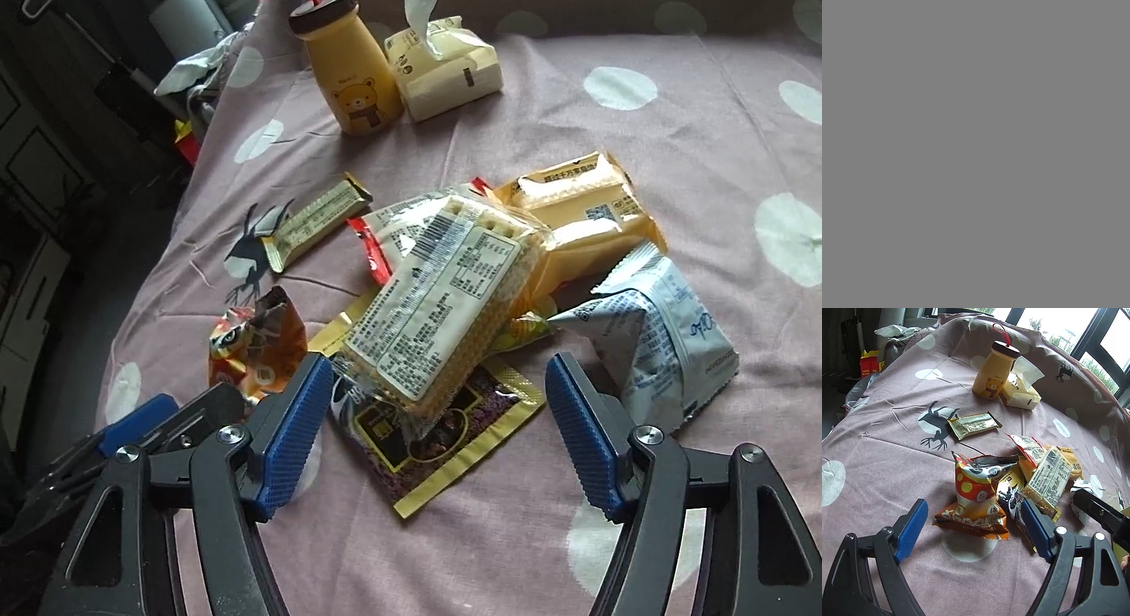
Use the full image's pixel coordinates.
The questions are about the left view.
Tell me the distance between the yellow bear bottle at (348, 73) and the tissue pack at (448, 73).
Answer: 8.7 cm
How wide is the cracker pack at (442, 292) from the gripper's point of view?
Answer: 5.7 cm
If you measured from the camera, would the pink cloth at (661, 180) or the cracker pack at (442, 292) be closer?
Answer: The cracker pack
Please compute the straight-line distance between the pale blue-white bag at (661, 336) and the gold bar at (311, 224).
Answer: 24.5 cm
